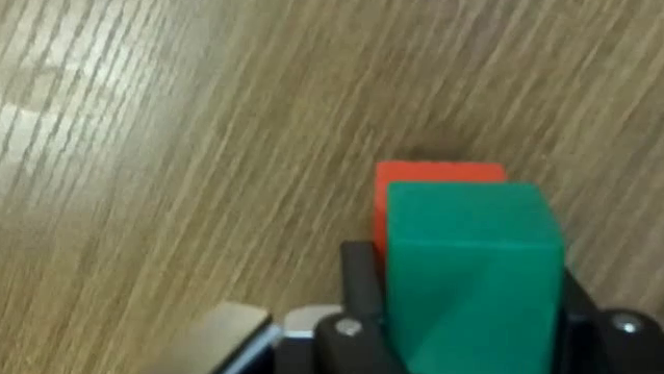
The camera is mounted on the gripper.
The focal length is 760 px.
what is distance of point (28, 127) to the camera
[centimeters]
Measured from the camera, point (28, 127) is 20.7 cm away.
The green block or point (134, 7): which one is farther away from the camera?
Comparing the green block with point (134, 7), the object at greater depth is point (134, 7).
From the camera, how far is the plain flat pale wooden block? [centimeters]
I can't see the plain flat pale wooden block here.
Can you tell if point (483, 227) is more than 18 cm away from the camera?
no
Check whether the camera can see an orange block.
yes
